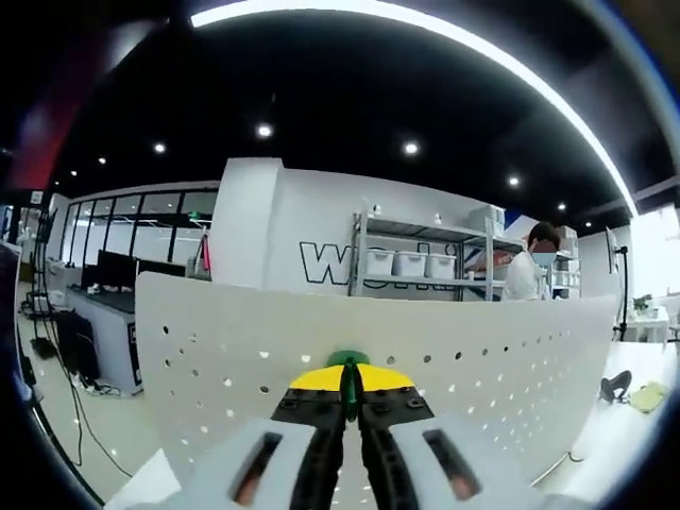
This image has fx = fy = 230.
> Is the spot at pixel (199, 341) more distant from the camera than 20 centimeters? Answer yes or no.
No.
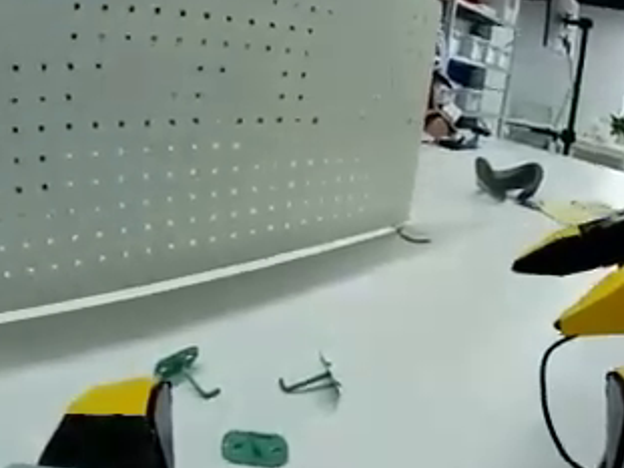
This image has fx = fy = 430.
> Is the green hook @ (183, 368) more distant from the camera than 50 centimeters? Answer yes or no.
No.
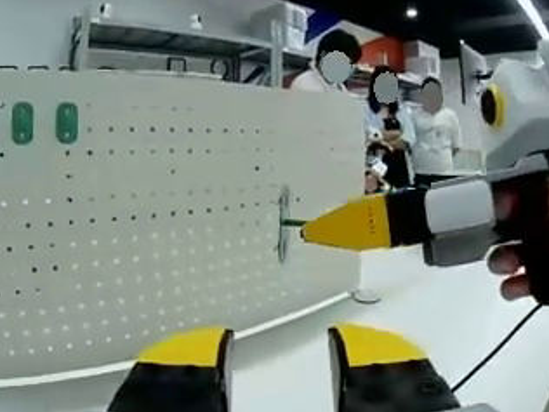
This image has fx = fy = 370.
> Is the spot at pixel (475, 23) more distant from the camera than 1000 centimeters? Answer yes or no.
No.
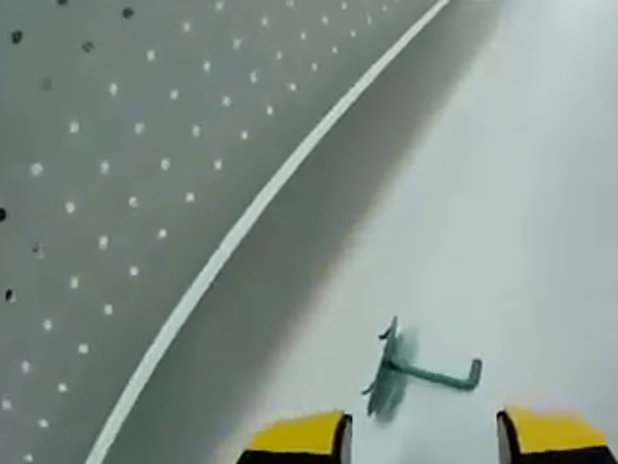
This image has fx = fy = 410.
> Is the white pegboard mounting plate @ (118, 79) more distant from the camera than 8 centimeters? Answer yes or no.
Yes.
